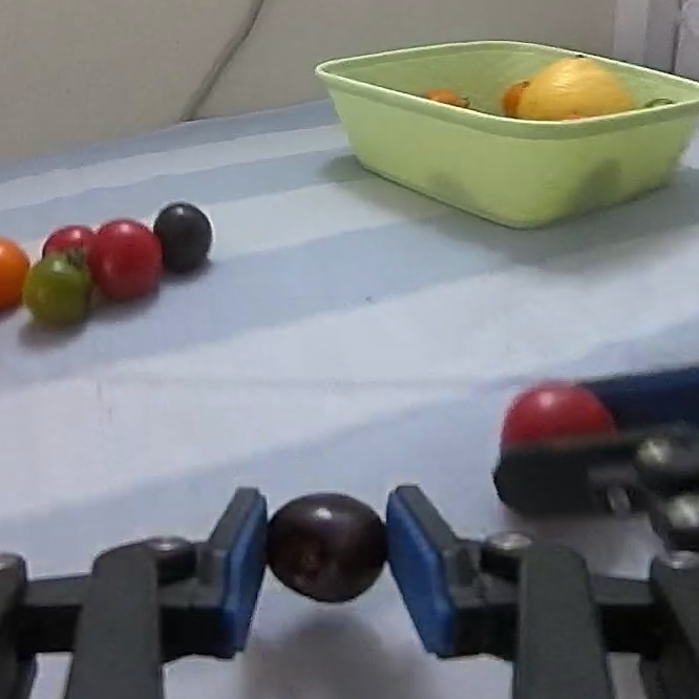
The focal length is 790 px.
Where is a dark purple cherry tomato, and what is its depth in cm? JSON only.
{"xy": [325, 547], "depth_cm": 13.6}
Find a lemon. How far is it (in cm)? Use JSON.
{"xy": [572, 90], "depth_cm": 36.2}
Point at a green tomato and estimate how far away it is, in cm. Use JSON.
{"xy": [55, 287], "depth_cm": 26.4}
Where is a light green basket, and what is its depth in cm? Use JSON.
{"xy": [514, 174], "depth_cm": 31.8}
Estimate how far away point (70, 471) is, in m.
0.209
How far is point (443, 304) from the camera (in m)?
0.283
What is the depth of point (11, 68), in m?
0.467
